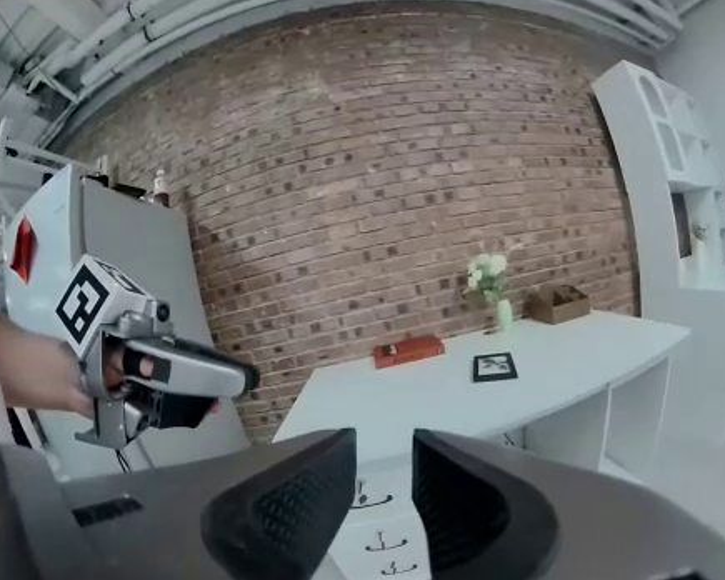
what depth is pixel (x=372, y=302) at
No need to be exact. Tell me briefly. 1004 millimeters from the camera.
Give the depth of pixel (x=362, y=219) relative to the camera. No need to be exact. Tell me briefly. Depth: 992 millimeters.
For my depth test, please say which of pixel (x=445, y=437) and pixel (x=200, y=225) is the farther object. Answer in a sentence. Pixel (x=200, y=225), it's more distant.
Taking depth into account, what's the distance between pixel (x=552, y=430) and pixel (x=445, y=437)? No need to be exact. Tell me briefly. approx 1007 millimeters
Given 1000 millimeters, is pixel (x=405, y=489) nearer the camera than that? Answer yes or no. Yes
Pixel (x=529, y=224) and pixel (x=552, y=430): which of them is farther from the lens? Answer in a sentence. Pixel (x=529, y=224) is more distant.
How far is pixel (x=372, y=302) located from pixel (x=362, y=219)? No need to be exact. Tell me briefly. Around 334 millimeters.
